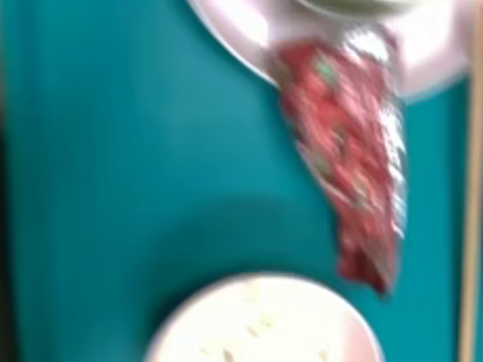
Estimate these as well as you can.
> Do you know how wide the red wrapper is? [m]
0.047
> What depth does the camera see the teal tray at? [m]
0.347
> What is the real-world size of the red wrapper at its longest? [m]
0.125
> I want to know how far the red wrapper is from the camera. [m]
0.307
